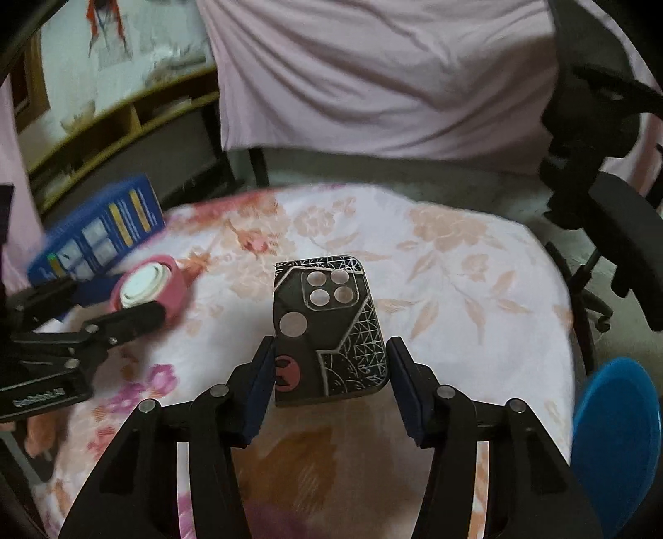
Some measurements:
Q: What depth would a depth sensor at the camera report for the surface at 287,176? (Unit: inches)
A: In camera coordinates, the surface at 287,176 has a depth of 48.0 inches.
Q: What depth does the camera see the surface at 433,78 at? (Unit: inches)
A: From the lens, the surface at 433,78 is about 22.2 inches away.
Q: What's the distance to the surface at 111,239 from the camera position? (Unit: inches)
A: The surface at 111,239 appears at a camera distance of 8.1 inches.
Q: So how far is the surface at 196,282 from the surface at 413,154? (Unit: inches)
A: The actual distance between the surface at 196,282 and the surface at 413,154 is close to 33.4 inches.
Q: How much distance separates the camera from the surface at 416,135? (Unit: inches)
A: The surface at 416,135 sits 29.0 inches from the camera.
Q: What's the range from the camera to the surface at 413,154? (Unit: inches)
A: The depth of the surface at 413,154 is 31.1 inches.
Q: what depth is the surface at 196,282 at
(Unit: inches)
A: The picture puts the surface at 196,282 at a depth of 7.1 inches.
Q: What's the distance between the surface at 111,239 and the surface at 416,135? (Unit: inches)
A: The actual distance between the surface at 111,239 and the surface at 416,135 is close to 34.4 inches.
